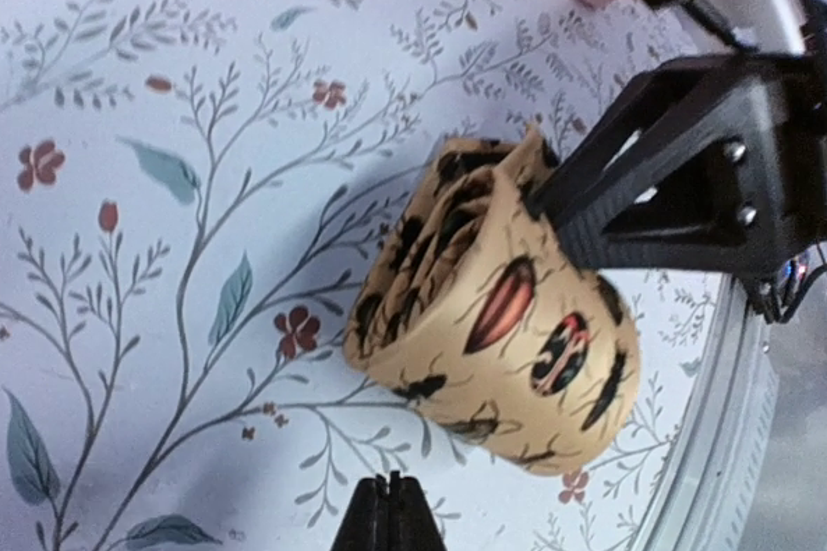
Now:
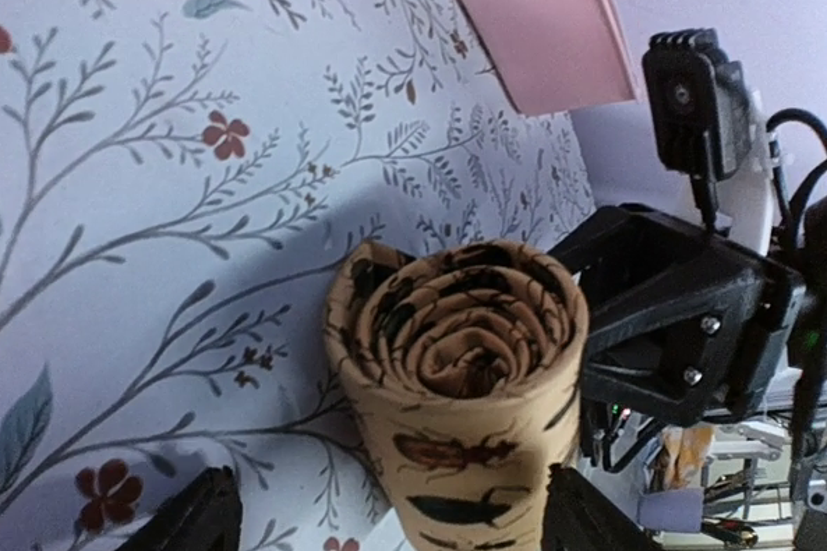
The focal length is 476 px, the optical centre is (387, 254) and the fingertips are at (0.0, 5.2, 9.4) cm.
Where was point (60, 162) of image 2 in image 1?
[226, 138]
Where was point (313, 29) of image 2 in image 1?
[370, 5]
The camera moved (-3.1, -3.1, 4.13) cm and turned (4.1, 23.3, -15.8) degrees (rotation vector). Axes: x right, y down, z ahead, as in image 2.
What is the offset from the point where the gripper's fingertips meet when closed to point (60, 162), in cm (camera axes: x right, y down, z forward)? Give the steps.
Match in image 1: (226, 138)
Lens distortion: significant, but it mostly cancels in the depth
Corrected for the turn = (226, 138) rotated by (-4.1, -23.3, 15.8) degrees = (16, 71)
Parallax in y = 71 - 162 = -91 px
Pixels from centre = 71 - 254 = -183 px
Depth = (focal length · move down - pixels from centre · move ahead) / parallax = (476 · (-3.1) - (-183) · 4.13) / (-91) = (-1475.6 - (-755.79)) / (-91) = -719.81 / (-91) = 7.9 cm
Right of the camera ≈ -6.6 cm
Down from the camera ≈ -1.9 cm
Offset = (right, down, depth) - fingertips = (-6.6, -1.9, 7.9) - (0.0, 5.2, 9.4) = (-6.6, -7.1, -1.5) cm
Would closing now pinch that exact spot? no
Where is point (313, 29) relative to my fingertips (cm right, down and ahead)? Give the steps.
Match in image 1: (370, 5)
Lens distortion: too large to triangulate
Depth ≈ 14.7 cm
Right of the camera ≈ -2.5 cm
Down from the camera ≈ -7.5 cm
Offset = (right, down, depth) - fingertips = (-2.5, -7.5, 14.7) - (0.0, 5.2, 9.4) = (-2.5, -12.7, 5.3) cm
Would closing now pinch that exact spot? no
